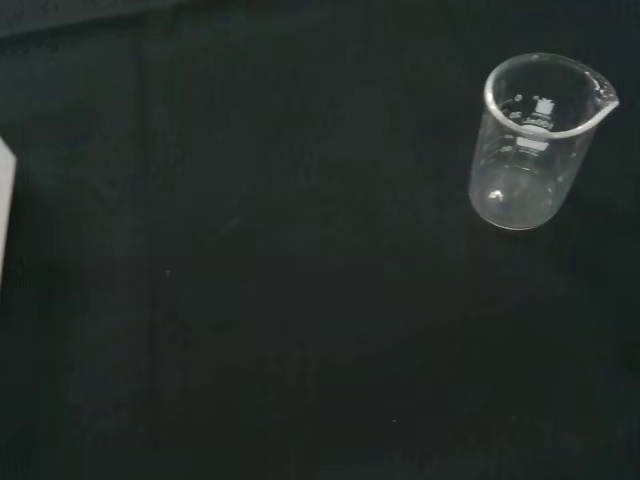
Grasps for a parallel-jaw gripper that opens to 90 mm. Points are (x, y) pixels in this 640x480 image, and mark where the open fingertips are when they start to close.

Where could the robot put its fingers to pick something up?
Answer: [[469, 114], [607, 159]]

